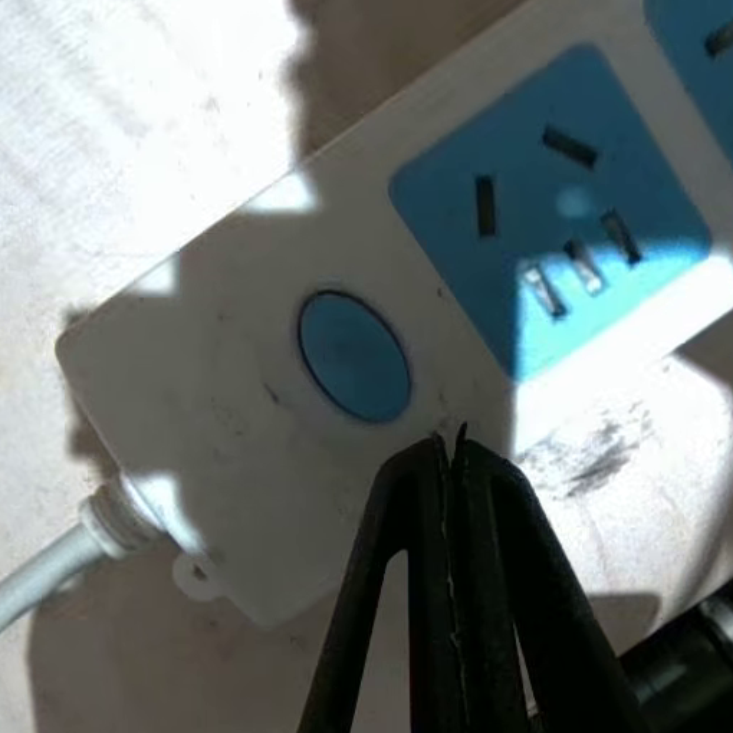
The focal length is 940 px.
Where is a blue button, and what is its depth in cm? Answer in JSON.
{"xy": [347, 344], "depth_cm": 15.3}
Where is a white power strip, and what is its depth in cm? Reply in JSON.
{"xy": [245, 454], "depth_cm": 15.5}
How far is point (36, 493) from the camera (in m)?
0.17
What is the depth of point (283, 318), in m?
0.15
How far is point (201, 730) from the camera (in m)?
0.18
